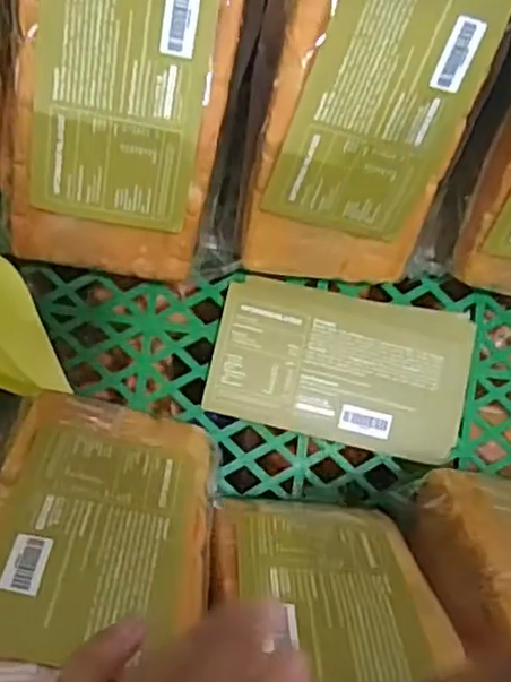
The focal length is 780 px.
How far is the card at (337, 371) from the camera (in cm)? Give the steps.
Edge pixels: (215, 343), (465, 394)
Actual span ≈ 14.1 cm
Span in the image = √((465 − 215)² + (394 − 343)²) = 255 px
Distance = focal length × actual span ÷ span in the image = 780 × 14.1 ÷ 255 = 43.1 cm
